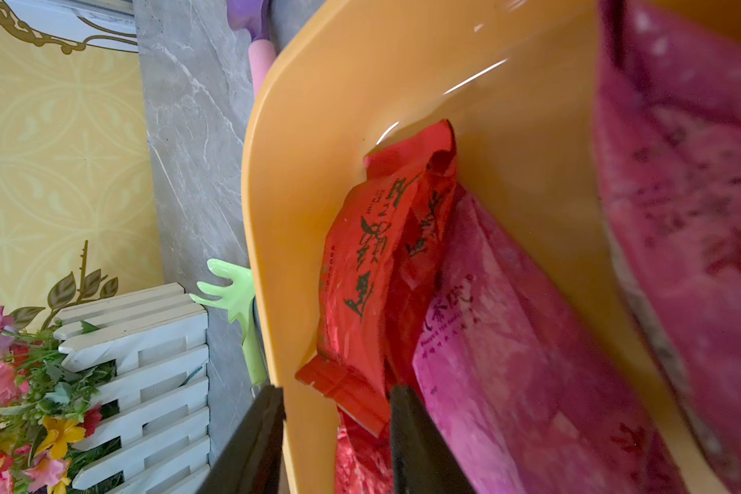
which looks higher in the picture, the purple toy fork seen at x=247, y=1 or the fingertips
The purple toy fork seen at x=247, y=1.
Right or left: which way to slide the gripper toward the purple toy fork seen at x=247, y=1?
left
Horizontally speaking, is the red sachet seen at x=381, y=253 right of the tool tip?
Yes.
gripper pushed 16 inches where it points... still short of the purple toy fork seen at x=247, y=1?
No.
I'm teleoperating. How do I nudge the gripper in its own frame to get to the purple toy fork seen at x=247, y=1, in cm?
left by 5.9, then up by 10.3, then forward by 20.8
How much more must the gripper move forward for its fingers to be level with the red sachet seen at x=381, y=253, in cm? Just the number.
3.6
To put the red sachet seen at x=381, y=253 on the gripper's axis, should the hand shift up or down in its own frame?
up
